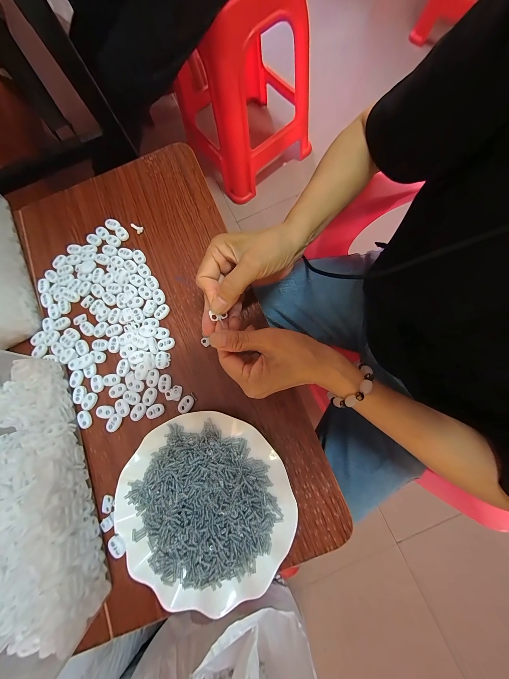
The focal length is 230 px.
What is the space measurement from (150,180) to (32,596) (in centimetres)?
51.3

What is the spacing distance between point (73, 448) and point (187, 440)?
138 millimetres

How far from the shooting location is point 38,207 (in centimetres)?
35.8

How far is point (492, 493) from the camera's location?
23.2 cm

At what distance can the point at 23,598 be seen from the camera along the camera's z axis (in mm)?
230

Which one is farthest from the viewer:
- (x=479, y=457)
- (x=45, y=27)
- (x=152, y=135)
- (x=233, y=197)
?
(x=152, y=135)

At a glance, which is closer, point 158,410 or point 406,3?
point 158,410

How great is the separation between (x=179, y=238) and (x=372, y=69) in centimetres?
177.7

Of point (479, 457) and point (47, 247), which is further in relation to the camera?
point (47, 247)

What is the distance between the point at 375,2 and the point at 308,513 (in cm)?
214.1

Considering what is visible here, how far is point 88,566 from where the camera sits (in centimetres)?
24.4

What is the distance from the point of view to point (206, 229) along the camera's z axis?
0.336m

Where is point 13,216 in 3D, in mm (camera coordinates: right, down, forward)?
(-372, -190, 361)

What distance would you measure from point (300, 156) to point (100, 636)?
1.282m

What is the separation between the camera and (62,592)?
0.216 m

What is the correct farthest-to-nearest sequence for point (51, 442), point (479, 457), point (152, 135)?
point (152, 135), point (51, 442), point (479, 457)

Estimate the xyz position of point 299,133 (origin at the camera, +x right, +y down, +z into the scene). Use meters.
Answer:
(0.160, -0.725, 0.823)

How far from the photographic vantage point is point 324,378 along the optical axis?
22.7 centimetres

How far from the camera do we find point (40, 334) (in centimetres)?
32.0

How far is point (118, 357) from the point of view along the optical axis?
30.7 cm

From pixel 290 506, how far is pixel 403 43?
2065mm

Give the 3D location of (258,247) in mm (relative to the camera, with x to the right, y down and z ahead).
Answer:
(4, -90, 230)
